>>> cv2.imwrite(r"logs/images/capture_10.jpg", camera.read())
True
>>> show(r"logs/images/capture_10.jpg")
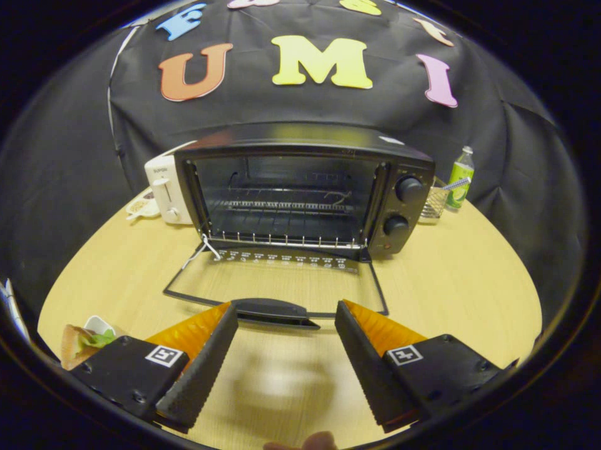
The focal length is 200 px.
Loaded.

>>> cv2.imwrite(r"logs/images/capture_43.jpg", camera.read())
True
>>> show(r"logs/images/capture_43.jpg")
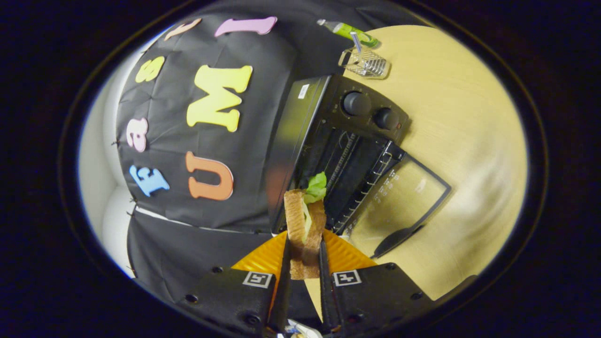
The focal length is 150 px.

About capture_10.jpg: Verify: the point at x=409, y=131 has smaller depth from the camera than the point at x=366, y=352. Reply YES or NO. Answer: NO.
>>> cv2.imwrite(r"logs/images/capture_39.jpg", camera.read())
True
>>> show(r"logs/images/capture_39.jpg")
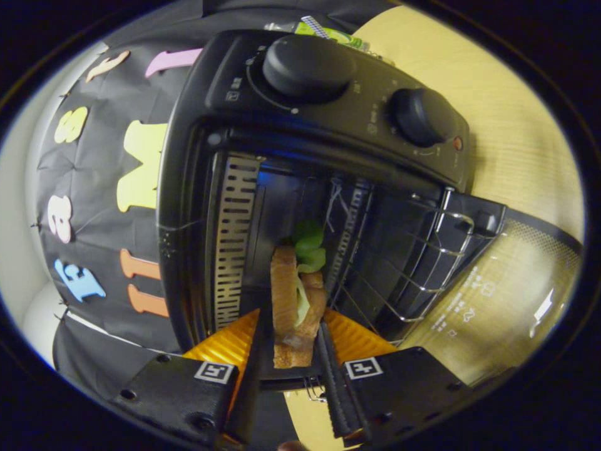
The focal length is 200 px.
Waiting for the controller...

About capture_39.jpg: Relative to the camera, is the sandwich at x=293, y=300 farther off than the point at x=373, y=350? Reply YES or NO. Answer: YES.
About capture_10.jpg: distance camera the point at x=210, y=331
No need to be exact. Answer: 9 centimeters.
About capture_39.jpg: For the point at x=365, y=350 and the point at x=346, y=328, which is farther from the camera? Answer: The point at x=346, y=328.
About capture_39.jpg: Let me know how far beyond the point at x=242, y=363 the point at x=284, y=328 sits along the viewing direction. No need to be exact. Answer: 4 centimeters.
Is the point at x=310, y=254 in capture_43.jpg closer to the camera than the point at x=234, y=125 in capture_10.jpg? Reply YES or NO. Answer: YES.
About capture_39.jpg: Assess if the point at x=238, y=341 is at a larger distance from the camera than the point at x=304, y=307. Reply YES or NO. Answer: NO.
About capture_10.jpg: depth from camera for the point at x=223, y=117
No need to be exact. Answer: 57 centimeters.
